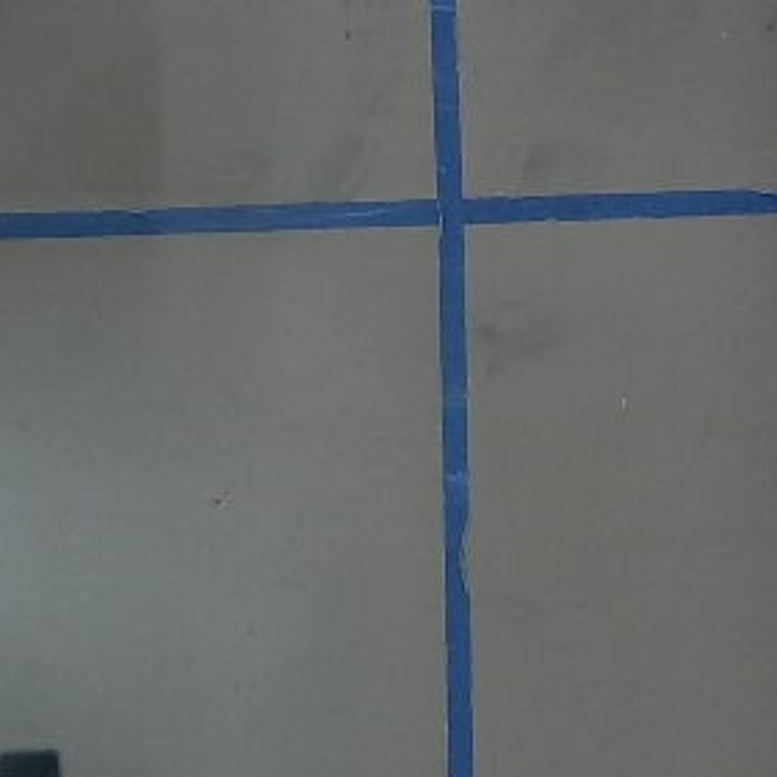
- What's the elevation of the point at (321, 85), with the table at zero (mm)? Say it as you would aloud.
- Zero millimetres
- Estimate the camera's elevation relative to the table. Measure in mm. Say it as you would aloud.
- Four hundred eighty-seven millimetres
